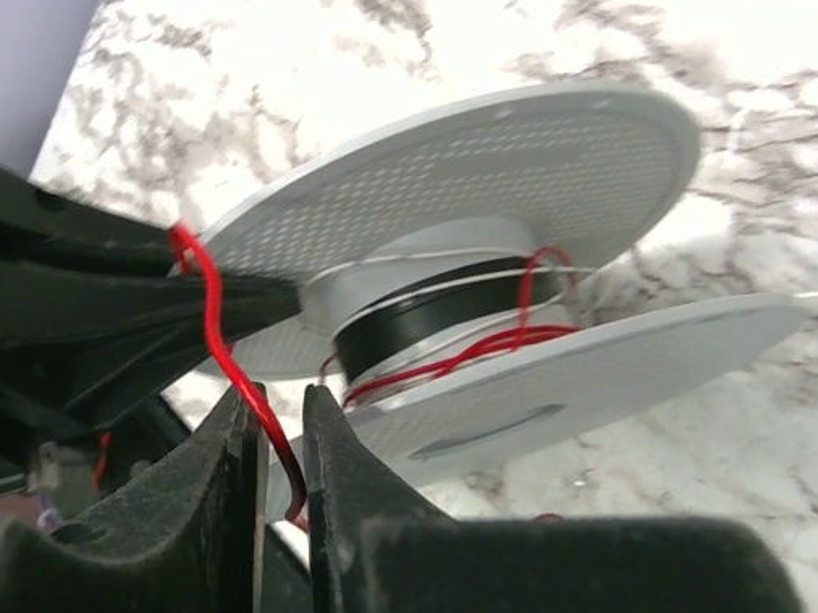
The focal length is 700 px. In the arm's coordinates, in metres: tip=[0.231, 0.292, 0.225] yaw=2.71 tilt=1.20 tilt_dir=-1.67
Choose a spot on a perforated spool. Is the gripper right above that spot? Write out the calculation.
Perforated spool: pixel (565, 156)
Where the gripper would land: (413, 409)
Offset right in the image ≈ 0.037 m
Offset up in the image ≈ 0.071 m
Image right, in the arm's axes = (cos(yaw), sin(yaw)) = (cos(2.71), sin(2.71)) = (-0.908, 0.418)
Image up, in the arm's axes = (-sin(yaw), cos(yaw)) = (-0.418, -0.908)
Move = offset right × image right + offset up × image up = 0.037 × (-0.908, 0.418) + 0.071 × (-0.418, -0.908) = (-0.063, -0.049) m
New position = tip + move = (0.231, 0.292) + (-0.063, -0.049) = (0.168, 0.243) m
Length of the move = √((-0.063)² + (-0.049)²) = 0.080 m
Lined up (within 0.02 m)? 0.080 ≥ 0.02, so no
